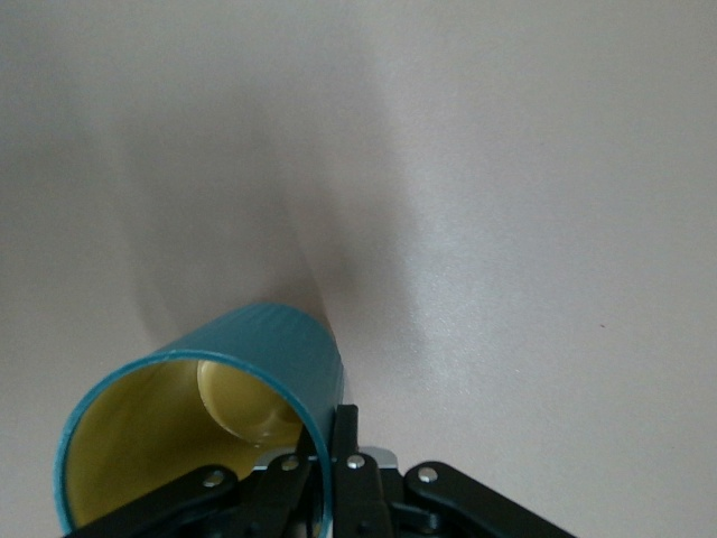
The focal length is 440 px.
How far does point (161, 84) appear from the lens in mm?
211

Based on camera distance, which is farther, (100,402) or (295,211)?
(295,211)

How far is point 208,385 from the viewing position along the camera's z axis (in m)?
0.206

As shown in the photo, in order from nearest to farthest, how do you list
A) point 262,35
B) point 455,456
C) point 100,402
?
point 100,402
point 262,35
point 455,456

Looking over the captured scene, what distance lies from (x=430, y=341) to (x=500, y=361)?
38 mm

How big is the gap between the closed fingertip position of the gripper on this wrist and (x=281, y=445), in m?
0.057

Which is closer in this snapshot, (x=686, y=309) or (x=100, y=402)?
(x=100, y=402)

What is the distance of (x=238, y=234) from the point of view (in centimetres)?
21.9

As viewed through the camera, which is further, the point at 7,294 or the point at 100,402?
the point at 7,294

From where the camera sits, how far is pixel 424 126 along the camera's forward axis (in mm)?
212

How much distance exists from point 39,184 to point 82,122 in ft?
0.126

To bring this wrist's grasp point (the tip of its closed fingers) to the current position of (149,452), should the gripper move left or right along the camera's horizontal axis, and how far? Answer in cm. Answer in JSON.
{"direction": "left", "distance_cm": 6.8}

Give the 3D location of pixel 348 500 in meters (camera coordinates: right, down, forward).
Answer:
(-0.003, 0.051, 0.096)

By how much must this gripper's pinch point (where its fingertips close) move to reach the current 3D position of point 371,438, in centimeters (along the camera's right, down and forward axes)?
(1.6, 3.0, 6.7)

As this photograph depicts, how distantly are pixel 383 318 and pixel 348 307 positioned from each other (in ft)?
0.061

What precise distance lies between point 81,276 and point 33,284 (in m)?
0.026

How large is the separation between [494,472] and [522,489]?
0.018 metres

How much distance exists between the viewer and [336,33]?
0.682ft

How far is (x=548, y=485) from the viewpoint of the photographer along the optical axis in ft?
0.763

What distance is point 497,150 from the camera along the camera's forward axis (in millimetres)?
213

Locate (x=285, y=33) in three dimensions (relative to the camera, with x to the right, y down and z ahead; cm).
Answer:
(-3.7, -11.5, 20.8)

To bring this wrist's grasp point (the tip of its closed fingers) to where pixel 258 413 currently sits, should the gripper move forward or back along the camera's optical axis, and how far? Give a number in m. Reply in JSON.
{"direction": "forward", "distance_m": 0.044}

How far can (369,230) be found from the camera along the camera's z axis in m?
0.218

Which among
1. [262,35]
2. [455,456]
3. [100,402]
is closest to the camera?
[100,402]

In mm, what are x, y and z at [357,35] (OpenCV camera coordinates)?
(-2, -114, 208)

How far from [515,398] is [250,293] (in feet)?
0.489

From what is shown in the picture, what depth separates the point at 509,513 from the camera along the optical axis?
0.309 feet
